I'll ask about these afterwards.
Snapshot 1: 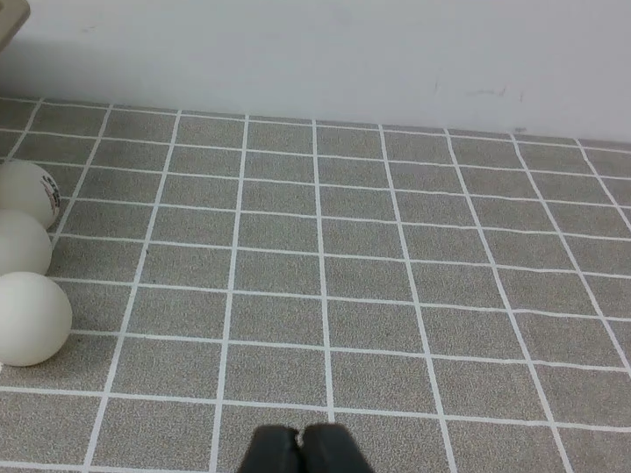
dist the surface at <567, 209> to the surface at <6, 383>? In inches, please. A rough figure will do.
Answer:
about 14 inches
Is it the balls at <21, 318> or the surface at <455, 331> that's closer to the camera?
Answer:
the balls at <21, 318>
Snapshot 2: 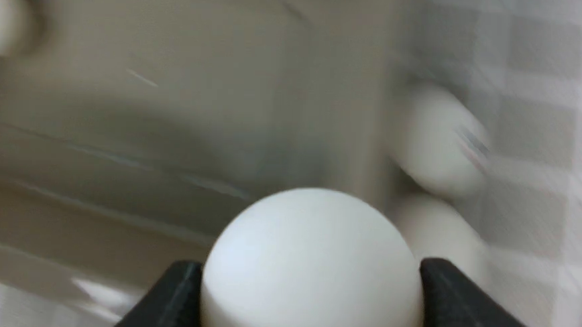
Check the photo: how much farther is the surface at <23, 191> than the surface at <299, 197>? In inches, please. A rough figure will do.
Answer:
about 10 inches
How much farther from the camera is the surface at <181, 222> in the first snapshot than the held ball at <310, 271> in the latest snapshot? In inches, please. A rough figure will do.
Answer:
14 inches
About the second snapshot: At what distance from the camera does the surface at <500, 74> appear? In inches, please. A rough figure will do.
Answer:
about 12 inches
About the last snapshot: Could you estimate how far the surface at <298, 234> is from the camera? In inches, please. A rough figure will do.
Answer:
about 4 inches
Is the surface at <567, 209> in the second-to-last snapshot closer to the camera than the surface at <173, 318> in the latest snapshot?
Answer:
no
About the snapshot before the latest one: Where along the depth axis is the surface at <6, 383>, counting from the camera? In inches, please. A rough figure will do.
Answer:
about 13 inches
